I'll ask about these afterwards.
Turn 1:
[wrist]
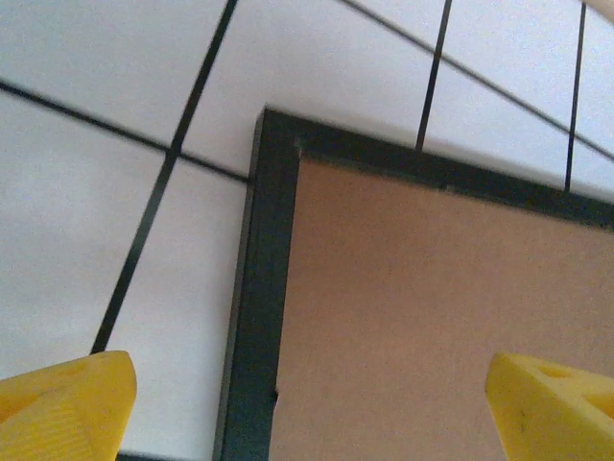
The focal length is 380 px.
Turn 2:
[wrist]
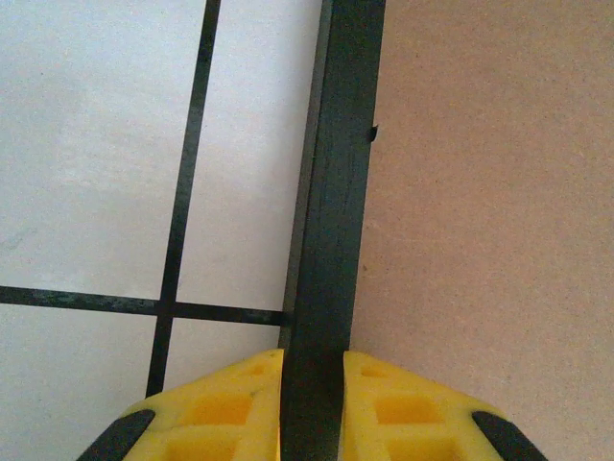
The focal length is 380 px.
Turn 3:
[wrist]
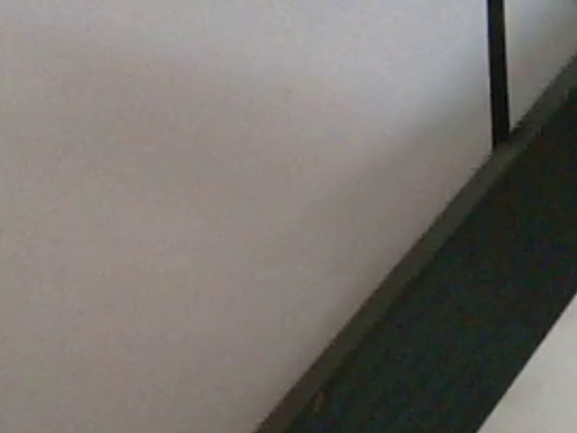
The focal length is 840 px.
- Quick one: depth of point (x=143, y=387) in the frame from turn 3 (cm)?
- That's 11.8 cm.
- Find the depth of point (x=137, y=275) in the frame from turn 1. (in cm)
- Roughly 12.7 cm from the viewpoint.
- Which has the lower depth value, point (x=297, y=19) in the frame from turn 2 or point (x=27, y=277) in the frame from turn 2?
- Point (x=27, y=277) in the frame from turn 2 is nearer the lens.
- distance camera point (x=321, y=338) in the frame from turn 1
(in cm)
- About 14.7 cm.
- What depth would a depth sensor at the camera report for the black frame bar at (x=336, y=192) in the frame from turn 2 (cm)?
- Looks like 9.7 cm.
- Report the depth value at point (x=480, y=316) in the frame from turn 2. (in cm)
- Around 11.9 cm.
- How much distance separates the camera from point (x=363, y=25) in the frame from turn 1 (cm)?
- 17.7 cm from the camera.
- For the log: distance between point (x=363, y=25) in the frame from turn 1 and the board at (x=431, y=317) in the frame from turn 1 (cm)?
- It comes to 13.8 cm.
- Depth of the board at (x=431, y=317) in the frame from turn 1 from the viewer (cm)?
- Roughly 16.6 cm.
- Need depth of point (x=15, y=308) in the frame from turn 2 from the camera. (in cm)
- Close to 8.9 cm.
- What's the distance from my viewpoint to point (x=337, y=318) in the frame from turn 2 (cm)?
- Roughly 9.4 cm.
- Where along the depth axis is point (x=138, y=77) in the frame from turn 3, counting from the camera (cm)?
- 13.3 cm from the camera.
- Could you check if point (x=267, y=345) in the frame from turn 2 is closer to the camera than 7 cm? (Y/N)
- N
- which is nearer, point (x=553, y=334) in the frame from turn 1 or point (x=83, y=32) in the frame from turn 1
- Looks like point (x=83, y=32) in the frame from turn 1.
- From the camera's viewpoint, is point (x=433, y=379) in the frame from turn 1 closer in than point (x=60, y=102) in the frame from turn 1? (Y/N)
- N
